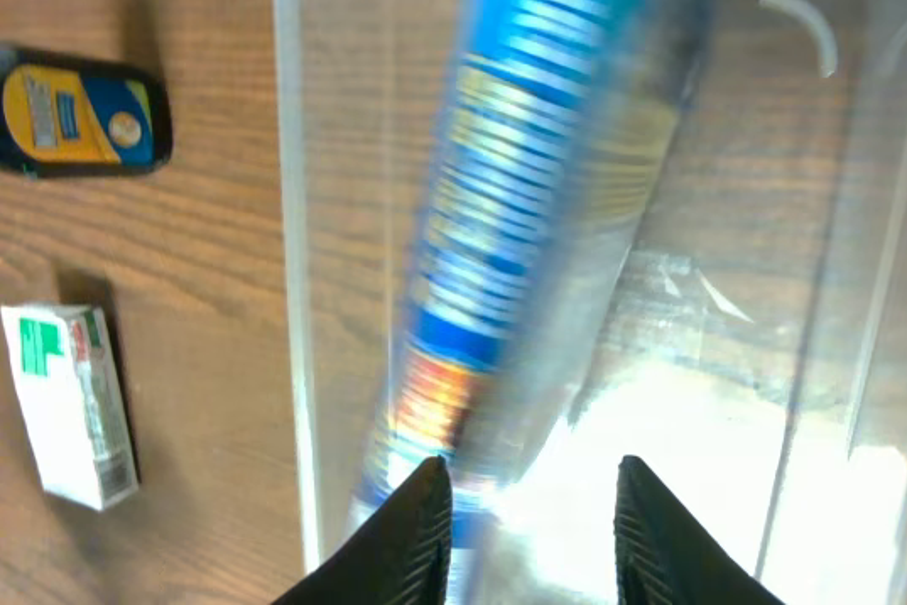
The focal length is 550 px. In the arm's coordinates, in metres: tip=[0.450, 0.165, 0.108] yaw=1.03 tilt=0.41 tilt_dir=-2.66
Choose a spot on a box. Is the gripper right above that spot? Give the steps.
Box: at (58, 335)
Where the gripper would land: (644, 326)
Error right in the image ≈ -0.307 m
Error up in the image ≈ -0.029 m
Image right, in the arm's axes = (cos(yaw), sin(yaw)) = (cos(1.03), sin(1.03)) = (0.515, 0.857)
Image up, in the arm's axes = (-sin(yaw), cos(yaw)) = (-0.857, 0.515)
Move = error right × image right + error up × image up = -0.307 × (0.515, 0.857) + (-0.029) × (-0.857, 0.515) = (-0.133, -0.278) m
Target = tip + move = (0.450, 0.165) + (-0.133, -0.278) = (0.317, -0.113) m
Distance to move = √((-0.133)² + (-0.278)²) = 0.308 m
Lined up (within 0.02 m)? 0.308 ≥ 0.02, so no
